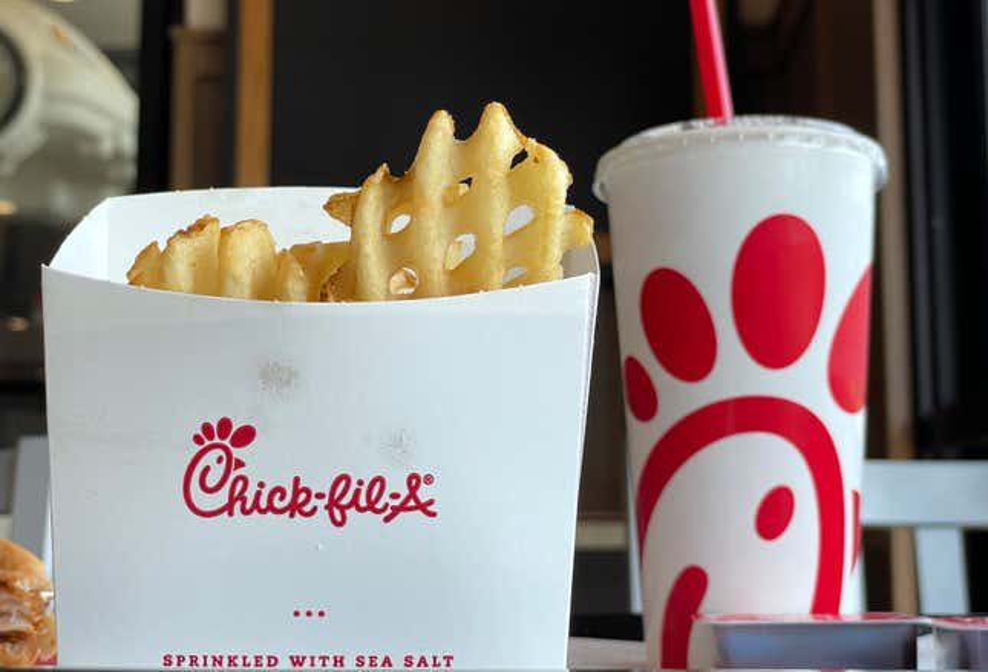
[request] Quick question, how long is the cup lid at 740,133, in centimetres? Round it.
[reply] 9
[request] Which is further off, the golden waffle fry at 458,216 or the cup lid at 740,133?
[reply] cup lid
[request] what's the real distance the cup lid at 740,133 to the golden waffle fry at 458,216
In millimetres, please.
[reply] 185
